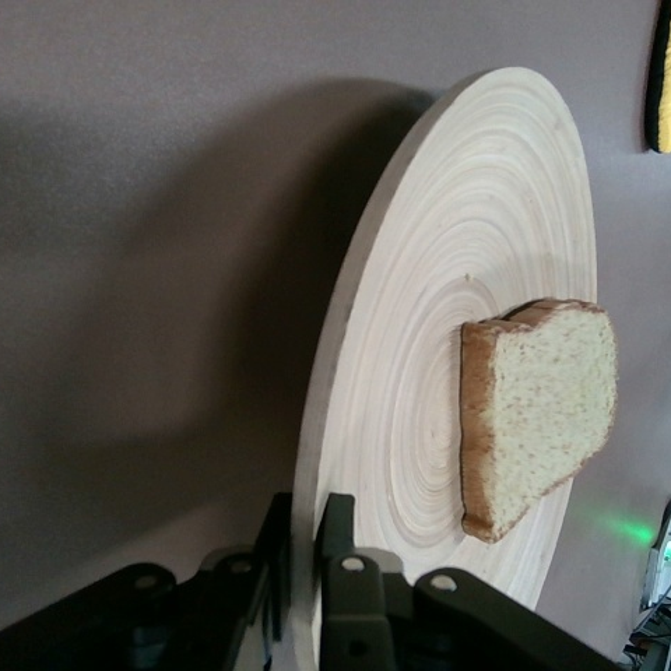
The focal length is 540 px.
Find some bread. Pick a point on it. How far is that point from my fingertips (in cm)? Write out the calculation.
Where the fingertips would meet: at (310, 546), depth ≈ 16.4 cm
Bread: at (540, 364), depth ≈ 28.2 cm
Forward = object depth − fingertip depth = 28.2 − 16.4 = 11.8 cm
Right of the fingertips ≈ 11.3 cm
Down from the fingertips ≈ -5.0 cm
Straight-line distance = √(forward² + right² + down²) = √(11.8² + 11.3² + (-5.0)²) = 17.1 cm
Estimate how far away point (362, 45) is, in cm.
20.5
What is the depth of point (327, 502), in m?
0.149
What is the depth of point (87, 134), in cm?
13.9
